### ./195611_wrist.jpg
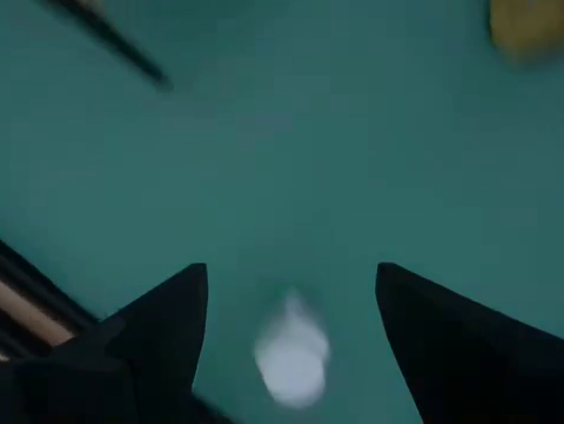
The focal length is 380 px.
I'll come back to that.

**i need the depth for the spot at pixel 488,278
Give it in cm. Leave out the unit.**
32.7

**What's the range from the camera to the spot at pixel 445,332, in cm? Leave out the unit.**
7.5

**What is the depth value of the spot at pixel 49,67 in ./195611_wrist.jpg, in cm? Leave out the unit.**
29.3

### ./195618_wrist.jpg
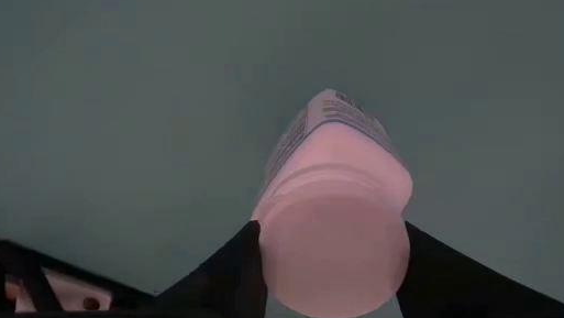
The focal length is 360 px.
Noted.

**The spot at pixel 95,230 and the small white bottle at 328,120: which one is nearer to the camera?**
small white bottle at 328,120

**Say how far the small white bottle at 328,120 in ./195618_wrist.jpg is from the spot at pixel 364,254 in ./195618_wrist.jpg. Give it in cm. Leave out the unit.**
4.9

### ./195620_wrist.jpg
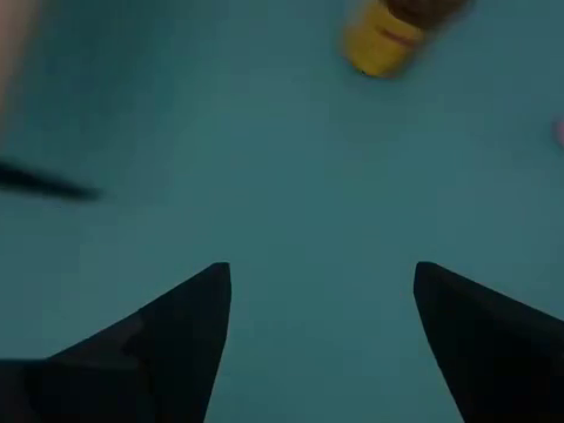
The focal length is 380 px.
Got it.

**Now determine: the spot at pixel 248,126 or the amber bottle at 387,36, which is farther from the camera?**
spot at pixel 248,126

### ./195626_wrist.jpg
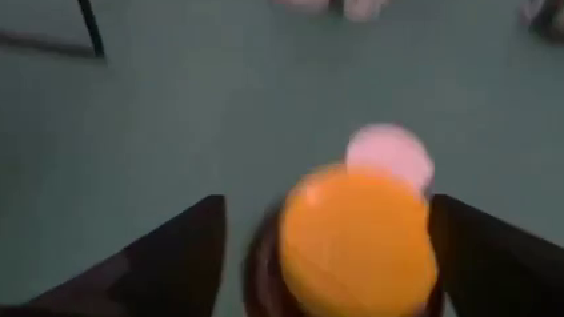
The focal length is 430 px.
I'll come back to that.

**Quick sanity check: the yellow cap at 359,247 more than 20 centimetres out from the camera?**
no

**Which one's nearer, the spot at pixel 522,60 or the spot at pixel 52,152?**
spot at pixel 52,152

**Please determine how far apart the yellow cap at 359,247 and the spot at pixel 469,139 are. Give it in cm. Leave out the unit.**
22.3

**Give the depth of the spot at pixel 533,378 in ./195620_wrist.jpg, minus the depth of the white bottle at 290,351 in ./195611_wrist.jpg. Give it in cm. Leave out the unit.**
-26.9

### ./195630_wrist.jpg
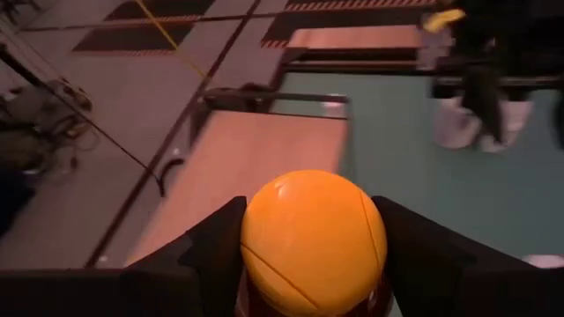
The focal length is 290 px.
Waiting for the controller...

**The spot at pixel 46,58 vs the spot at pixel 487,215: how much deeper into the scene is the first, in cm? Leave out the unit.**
284.3

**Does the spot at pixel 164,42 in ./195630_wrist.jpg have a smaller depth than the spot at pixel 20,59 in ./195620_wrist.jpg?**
no

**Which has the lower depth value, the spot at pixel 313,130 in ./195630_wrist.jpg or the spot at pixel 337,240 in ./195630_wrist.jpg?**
spot at pixel 337,240 in ./195630_wrist.jpg

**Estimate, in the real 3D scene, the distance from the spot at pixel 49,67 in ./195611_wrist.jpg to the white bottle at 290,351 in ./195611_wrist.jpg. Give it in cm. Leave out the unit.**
30.8

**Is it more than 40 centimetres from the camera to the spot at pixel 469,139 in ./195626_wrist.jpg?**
no

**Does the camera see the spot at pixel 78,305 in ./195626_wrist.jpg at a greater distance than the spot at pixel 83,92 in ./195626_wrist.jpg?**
no

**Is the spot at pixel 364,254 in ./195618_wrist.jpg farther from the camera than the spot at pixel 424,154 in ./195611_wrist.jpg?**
no

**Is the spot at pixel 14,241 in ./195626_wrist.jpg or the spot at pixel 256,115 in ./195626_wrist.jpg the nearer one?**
spot at pixel 14,241 in ./195626_wrist.jpg

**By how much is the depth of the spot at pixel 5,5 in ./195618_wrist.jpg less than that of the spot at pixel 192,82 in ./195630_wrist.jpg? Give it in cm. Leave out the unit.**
210.1

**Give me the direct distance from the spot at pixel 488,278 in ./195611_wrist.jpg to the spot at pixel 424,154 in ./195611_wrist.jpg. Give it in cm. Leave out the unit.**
11.8

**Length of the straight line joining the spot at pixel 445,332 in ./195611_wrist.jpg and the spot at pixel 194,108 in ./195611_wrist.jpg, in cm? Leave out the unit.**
27.0

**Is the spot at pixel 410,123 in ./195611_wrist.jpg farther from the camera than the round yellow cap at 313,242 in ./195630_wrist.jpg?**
yes

